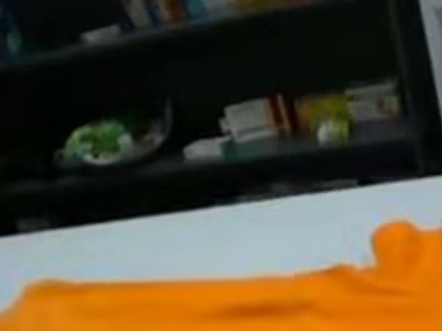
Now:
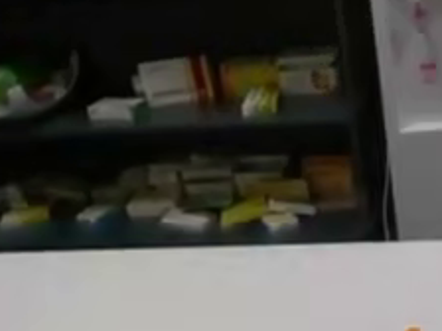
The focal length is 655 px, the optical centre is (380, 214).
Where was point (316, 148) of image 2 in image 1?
[384, 170]
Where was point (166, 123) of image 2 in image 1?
[251, 155]
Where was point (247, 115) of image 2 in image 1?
[323, 141]
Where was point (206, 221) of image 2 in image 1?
hidden
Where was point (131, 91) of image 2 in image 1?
[219, 131]
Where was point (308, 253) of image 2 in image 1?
[404, 185]
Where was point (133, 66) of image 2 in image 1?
[220, 109]
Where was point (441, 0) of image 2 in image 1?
out of view
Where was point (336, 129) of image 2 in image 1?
[401, 146]
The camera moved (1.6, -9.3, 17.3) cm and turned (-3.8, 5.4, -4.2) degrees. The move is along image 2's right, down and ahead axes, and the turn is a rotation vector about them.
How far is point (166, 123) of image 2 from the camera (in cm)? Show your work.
Same point in image 1: (251, 155)
Lens distortion: small
Corrected for the turn = (251, 155) rotated by (3.8, -5.4, 4.2) degrees = (191, 97)
Parallax in y = 97 - 123 = -26 px
Pixels from centre = 97 - 214 = -117 px
Depth = (focal length * move down - pixels from centre * move ahead) / parallax = (655 * (-9.3) - (-117) * 17.3) / (-26) = (-6091.5 - (-2024.1)) / (-26) = -4067.4 / (-26) = 156.4 cm
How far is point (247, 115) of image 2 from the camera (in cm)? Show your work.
Same point in image 1: (323, 141)
Lens distortion: small
Corrected for the turn = (323, 141) rotated by (3.8, -5.4, 4.2) degrees = (267, 89)
Parallax in y = 89 - 115 = -26 px
Pixels from centre = 89 - 214 = -125 px
Depth = (focal length * move down - pixels from centre * move ahead) / parallax = (655 * (-9.3) - (-125) * 17.3) / (-26) = (-6091.5 - (-2162.5)) / (-26) = -3929 / (-26) = 151.1 cm
